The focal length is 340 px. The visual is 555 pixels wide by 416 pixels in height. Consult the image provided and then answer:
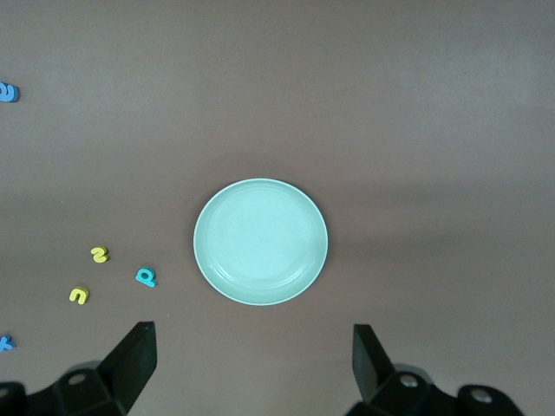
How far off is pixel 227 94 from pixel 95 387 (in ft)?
1.390

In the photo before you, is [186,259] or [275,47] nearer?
[275,47]

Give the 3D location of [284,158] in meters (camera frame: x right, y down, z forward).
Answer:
(0.008, -0.075, 0.490)

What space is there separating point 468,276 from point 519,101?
10.84 inches

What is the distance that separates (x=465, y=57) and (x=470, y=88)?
43 millimetres

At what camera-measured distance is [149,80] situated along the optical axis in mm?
460

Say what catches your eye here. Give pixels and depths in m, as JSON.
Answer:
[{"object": "green plate", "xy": [261, 242], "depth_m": 0.518}]

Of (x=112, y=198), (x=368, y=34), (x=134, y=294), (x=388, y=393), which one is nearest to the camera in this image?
(x=388, y=393)

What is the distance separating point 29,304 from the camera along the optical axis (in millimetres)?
534

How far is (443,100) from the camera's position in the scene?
18.76 inches

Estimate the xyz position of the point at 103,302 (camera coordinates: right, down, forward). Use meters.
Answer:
(-0.284, 0.151, 0.537)

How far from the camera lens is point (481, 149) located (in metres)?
0.495

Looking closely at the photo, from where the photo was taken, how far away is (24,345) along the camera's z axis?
0.551 meters

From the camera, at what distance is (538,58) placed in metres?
0.467

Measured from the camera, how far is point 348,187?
503mm

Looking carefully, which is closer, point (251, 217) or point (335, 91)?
point (335, 91)

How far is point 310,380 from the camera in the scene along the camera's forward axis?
22.88 inches

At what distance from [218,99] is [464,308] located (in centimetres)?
51.3
